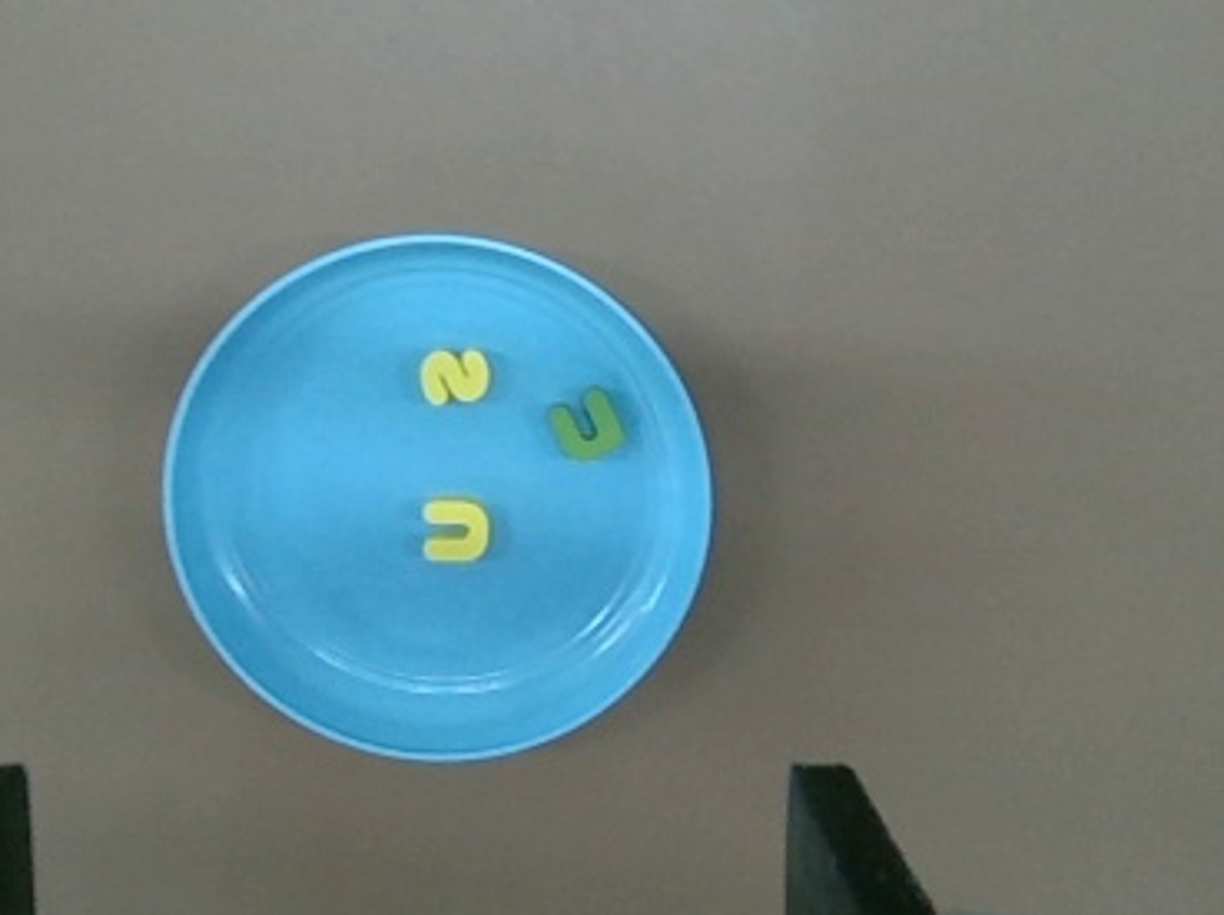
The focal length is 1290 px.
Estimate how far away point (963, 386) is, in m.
0.475
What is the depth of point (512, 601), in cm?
48.7
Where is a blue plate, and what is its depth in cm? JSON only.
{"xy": [442, 475], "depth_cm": 48.1}
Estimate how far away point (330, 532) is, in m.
0.486
